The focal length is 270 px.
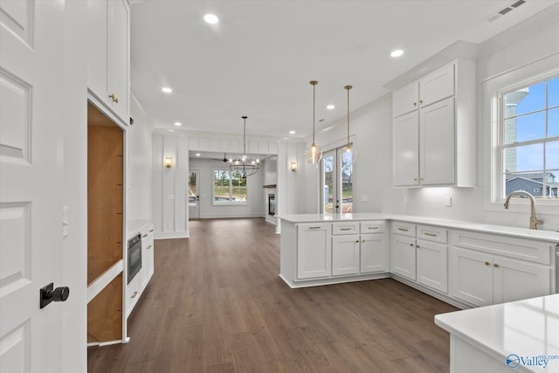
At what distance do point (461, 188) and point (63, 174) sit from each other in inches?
154

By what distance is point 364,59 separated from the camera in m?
3.37

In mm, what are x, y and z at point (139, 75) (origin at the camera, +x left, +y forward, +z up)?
(2006, 3799, 1588)

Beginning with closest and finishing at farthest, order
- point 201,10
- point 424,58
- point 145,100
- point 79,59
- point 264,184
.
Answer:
point 79,59, point 201,10, point 424,58, point 145,100, point 264,184

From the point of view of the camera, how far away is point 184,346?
7.14ft

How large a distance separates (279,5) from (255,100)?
8.25 ft

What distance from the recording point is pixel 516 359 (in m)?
0.62

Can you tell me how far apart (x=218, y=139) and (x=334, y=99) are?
3.83m

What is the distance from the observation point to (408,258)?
350 centimetres

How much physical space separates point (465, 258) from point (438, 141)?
1.40 m

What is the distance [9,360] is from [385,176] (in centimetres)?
474

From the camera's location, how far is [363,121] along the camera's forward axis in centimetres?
521

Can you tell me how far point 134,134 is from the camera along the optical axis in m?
5.16

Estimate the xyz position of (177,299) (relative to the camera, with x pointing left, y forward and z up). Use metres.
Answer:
(1.20, 3.12, -1.33)

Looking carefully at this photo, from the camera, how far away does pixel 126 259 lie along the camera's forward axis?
7.34ft

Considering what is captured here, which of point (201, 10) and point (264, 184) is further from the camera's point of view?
point (264, 184)

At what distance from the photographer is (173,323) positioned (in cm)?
255

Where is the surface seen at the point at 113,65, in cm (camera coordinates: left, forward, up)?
(115, 184, 84)

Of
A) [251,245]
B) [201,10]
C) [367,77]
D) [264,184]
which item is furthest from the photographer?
[264,184]

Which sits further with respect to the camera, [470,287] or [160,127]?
[160,127]

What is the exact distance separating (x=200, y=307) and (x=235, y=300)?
1.31ft

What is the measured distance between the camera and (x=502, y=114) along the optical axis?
2984mm
